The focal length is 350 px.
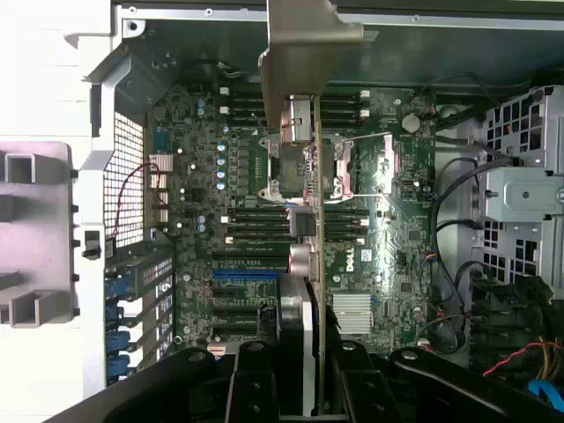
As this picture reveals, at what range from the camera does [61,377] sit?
40.3 centimetres

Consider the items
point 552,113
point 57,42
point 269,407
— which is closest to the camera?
point 269,407

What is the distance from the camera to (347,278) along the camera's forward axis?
38.7cm

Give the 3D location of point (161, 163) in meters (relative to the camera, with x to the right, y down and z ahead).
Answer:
(-0.129, -0.056, 0.374)

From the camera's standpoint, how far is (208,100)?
37.5 centimetres

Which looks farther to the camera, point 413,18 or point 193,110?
point 193,110

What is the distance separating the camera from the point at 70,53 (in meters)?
0.390

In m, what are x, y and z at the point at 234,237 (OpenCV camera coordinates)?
(-0.051, 0.024, 0.383)

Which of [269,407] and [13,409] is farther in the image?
[13,409]

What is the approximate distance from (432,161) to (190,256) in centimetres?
28.7

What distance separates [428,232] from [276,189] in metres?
0.175

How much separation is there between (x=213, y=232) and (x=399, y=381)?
307 millimetres

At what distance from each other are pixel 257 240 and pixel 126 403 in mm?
305

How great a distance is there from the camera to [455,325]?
15.17 inches

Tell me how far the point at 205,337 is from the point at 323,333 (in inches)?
12.16

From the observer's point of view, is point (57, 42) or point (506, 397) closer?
point (506, 397)

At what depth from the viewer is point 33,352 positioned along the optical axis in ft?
1.318

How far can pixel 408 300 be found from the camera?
15.23 inches

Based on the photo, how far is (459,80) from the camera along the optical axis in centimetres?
34.6

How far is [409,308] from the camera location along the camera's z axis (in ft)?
1.270

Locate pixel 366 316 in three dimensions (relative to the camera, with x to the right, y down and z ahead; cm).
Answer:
(9.5, 11.3, 38.8)

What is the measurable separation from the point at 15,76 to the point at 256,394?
0.474 m

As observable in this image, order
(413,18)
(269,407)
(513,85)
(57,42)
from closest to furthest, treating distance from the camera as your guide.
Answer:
(269,407) → (413,18) → (513,85) → (57,42)
